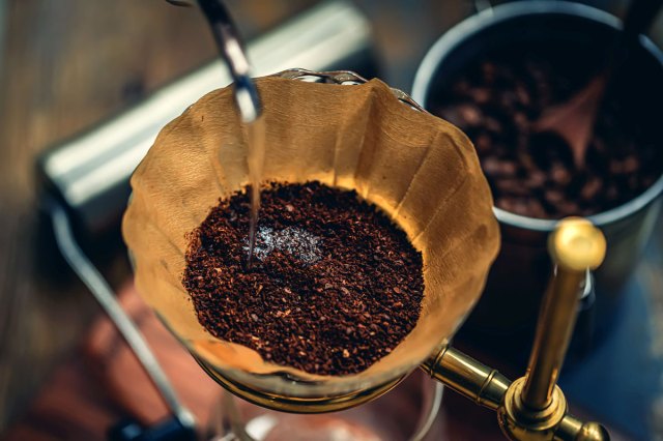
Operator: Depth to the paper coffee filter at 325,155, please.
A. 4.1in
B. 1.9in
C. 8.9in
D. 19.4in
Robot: D. 19.4in
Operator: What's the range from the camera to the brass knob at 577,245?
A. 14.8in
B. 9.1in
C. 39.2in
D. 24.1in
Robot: A. 14.8in
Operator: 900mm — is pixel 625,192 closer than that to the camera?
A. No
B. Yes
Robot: B. Yes
